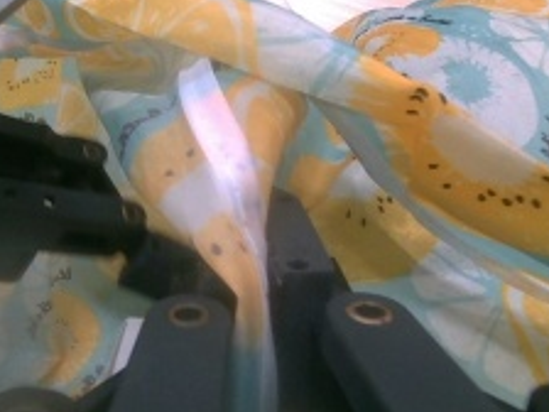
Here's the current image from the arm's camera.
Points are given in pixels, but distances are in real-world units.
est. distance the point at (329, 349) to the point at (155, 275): 7.5 cm
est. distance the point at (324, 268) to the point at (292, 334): 1.1 cm
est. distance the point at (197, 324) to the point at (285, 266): 2.0 cm
